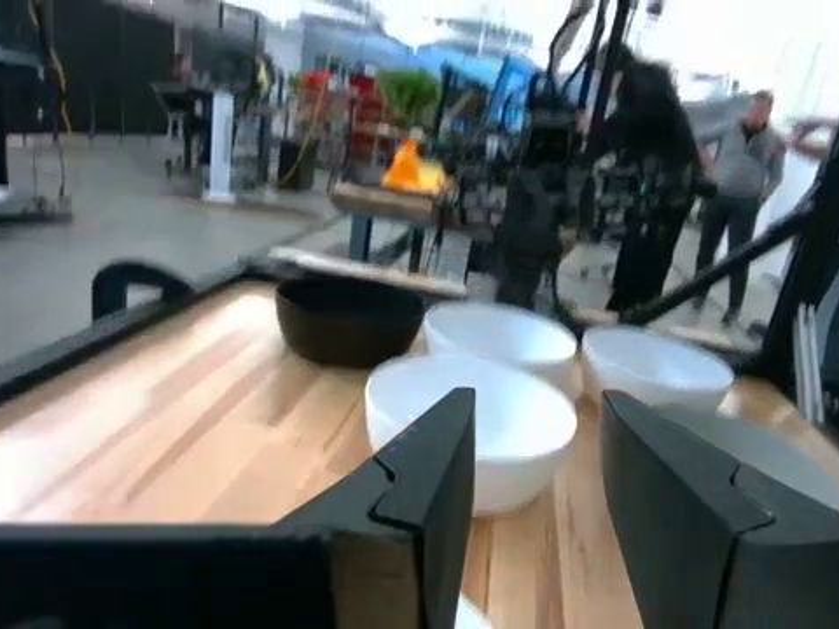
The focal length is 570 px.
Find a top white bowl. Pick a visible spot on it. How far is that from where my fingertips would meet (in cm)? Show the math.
Where the fingertips would meet: pixel (547, 418), depth ≈ 11.0 cm
Top white bowl: pixel (493, 331), depth ≈ 63.8 cm
Ahead = object depth - fingertip depth = 63.8 - 11.0 = 52.8 cm
Right of the fingertips ≈ -1.1 cm
Down from the fingertips ≈ -0.6 cm
Distance = √(ahead² + right² + down²) = √(52.8² + (-1.1)² + (-0.6)²) = 52.8 cm
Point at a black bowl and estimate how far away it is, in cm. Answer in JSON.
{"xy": [348, 320], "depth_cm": 55.1}
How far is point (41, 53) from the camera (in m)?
3.54
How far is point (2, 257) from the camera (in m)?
3.03
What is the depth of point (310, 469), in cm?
40.5
